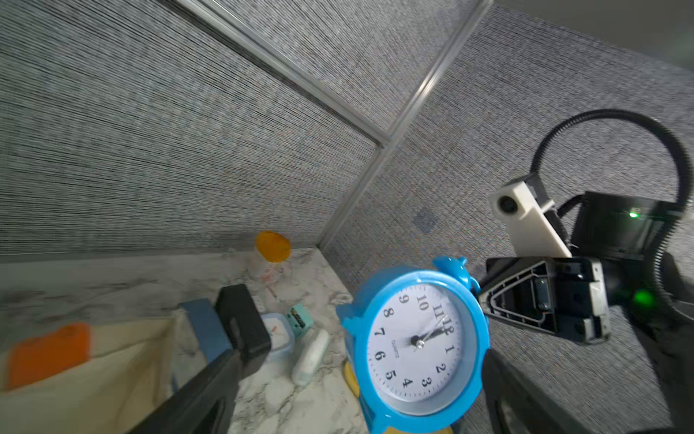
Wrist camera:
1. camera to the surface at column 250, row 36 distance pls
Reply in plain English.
Around 43.7 centimetres.
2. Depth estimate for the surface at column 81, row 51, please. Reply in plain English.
I'd say 35.3 centimetres.
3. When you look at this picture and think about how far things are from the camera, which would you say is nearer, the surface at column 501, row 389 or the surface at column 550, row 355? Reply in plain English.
The surface at column 501, row 389 is closer to the camera.
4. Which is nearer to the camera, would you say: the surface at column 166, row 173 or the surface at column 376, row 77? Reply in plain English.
The surface at column 166, row 173, by the look of it.
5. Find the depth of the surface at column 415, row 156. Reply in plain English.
Looks like 80.8 centimetres.
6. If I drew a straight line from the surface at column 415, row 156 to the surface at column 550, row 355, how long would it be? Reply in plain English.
Looks like 61.9 centimetres.
